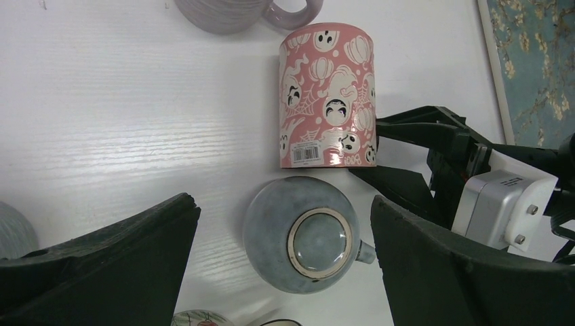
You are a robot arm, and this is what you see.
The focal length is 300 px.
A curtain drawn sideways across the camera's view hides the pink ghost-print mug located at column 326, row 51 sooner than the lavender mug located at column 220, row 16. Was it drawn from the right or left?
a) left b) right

b)

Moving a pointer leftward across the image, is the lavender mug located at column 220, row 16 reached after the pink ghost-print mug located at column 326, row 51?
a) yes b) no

a)

